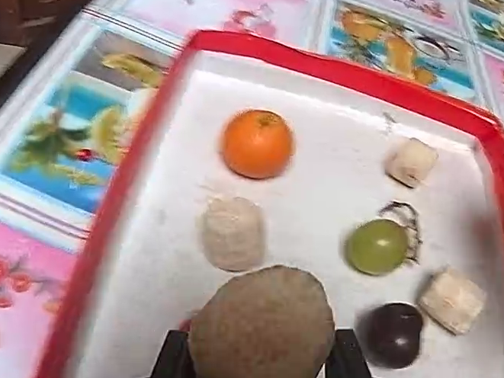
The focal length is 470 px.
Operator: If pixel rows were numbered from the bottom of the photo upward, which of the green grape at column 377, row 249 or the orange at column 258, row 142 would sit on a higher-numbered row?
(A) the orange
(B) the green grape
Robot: (A) the orange
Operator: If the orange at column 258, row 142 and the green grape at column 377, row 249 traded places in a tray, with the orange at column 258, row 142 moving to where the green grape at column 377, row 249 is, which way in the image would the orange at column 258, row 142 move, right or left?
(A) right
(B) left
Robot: (A) right
